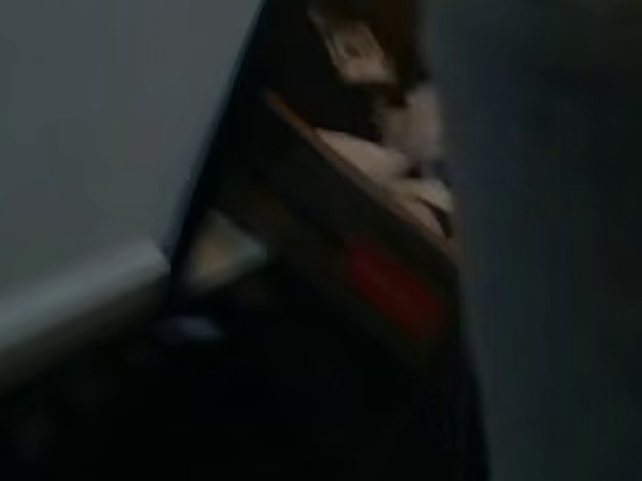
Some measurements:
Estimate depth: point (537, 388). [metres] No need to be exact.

~0.08 meters

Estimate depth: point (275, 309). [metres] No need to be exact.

~0.88 meters

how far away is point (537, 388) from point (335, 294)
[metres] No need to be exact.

~0.81 meters

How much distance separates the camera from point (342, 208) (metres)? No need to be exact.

~0.80 meters

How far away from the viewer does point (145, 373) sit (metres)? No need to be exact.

~0.81 meters

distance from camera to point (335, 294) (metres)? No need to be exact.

~0.89 meters

